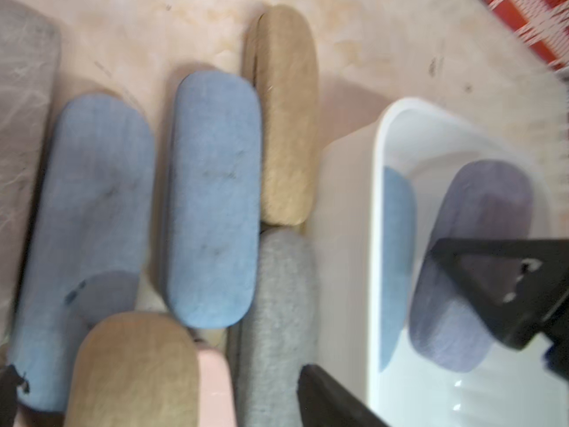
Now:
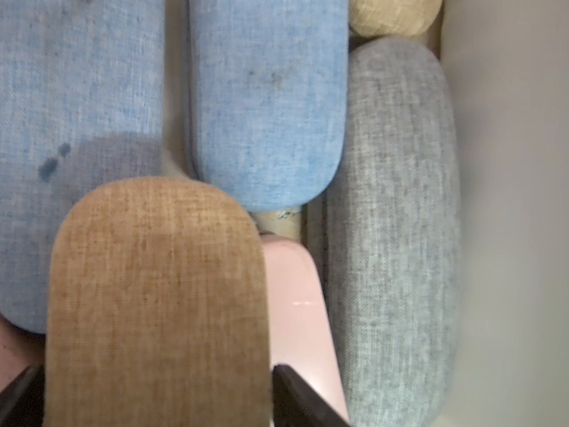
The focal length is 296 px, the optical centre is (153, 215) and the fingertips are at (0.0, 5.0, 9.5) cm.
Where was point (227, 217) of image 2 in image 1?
[183, 346]
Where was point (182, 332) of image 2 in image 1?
[152, 419]
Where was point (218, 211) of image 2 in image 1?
[179, 343]
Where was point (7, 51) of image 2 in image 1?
[57, 223]
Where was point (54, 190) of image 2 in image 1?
[72, 311]
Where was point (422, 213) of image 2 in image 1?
[294, 340]
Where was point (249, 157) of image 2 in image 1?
[199, 297]
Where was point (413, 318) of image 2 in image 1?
[285, 408]
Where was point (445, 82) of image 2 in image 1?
[311, 260]
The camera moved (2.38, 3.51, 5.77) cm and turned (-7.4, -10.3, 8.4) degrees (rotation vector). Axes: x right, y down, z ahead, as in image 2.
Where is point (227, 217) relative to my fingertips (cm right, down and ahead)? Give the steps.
Same point in image 1: (183, 346)
Lens distortion: small, but non-square pixels can throw off triangulation
Depth ≈ 7.6 cm
Right of the camera = (x - centre x) × depth / focal length = (227 - 153) × 7.6 / 296 = 1.9 cm
Down from the camera = (y - centre y) × depth / focal length = (217 - 215) × 7.6 / 296 = 0.1 cm
Offset = (right, down, depth) - fingertips = (1.9, 0.1, 7.6) - (0.0, 5.0, 9.5) = (1.9, -4.9, -1.9) cm
Would the fingertips close on that exact spot? no
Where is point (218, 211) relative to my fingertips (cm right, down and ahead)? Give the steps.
Same point in image 1: (179, 343)
Lens distortion: small, but non-square pixels can throw off triangulation
Depth ≈ 7.6 cm
Right of the camera = (x - centre x) × depth / focal length = (218 - 153) × 7.6 / 296 = 1.7 cm
Down from the camera = (y - centre y) × depth / focal length = (211 - 215) × 7.6 / 296 = -0.1 cm
Offset = (right, down, depth) - fingertips = (1.7, -0.1, 7.6) - (0.0, 5.0, 9.5) = (1.7, -5.1, -1.9) cm
Would the fingertips close on that exact spot? no
